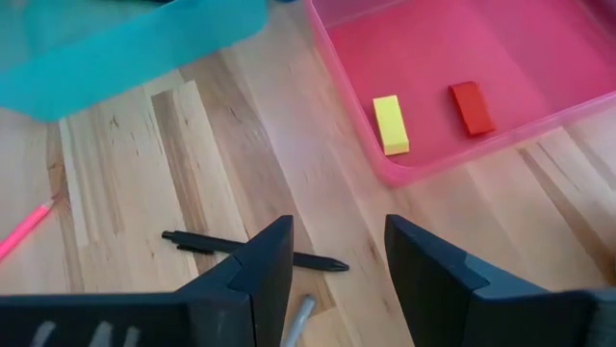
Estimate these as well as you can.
- If you stood in front of the camera looking at it, would the translucent pink plastic bin seen at (500,58) be on your left? Return JSON.
- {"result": "yes"}
- Is less or more of the translucent pink plastic bin seen at (500,58) found on the photo's right half than on its left half? Return JSON.
- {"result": "more"}
